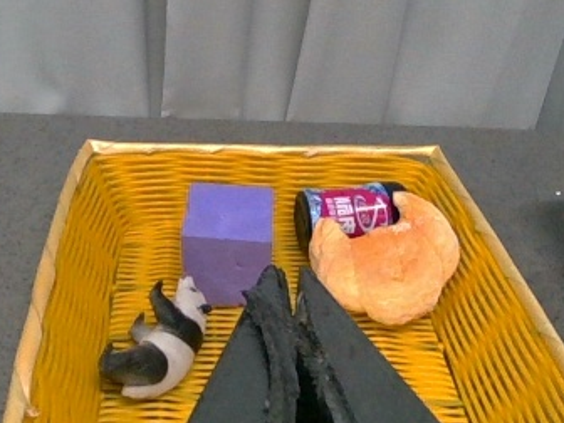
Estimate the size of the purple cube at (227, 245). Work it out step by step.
True span ≈ 7.8 cm
Edge pixels: (227, 185), (227, 304)
Span in pixels = 304 − 185 = 119 px
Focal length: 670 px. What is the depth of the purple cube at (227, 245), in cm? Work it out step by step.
Distance from the camera = focal length × true span ÷ span in pixels = 670 × 7.8 ÷ 119 = 43.9 cm
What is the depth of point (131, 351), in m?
0.362
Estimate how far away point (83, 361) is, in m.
0.377
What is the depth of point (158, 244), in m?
0.494
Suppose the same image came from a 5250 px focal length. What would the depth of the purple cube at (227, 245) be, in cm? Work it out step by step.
Distance from the camera = focal length × true span ÷ span in pixels = 5250 × 7.8 ÷ 119 = 344.1 cm
